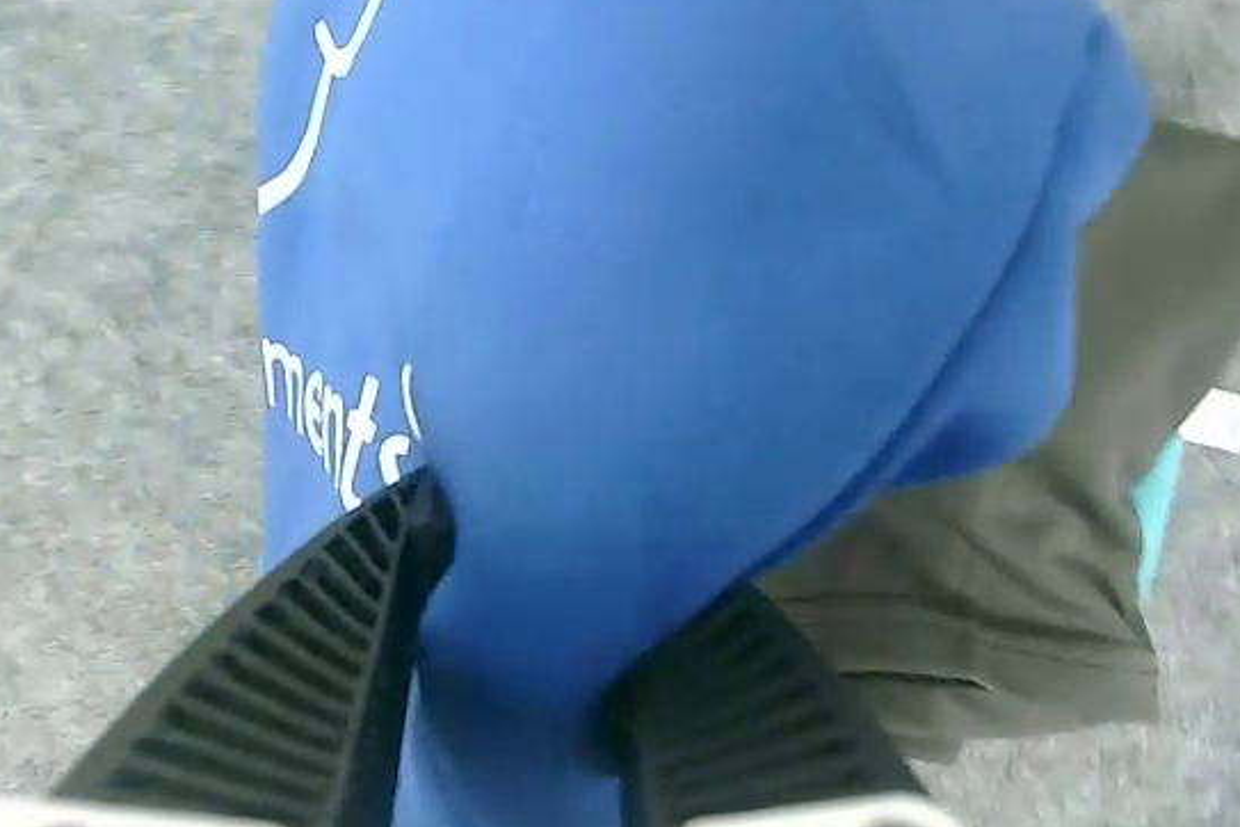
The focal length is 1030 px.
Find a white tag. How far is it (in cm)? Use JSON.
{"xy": [1216, 426], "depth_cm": 26.5}
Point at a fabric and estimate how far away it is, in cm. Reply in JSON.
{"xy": [978, 599], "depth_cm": 26.4}
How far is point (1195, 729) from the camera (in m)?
0.309
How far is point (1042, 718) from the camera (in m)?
0.270
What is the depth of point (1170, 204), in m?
0.268
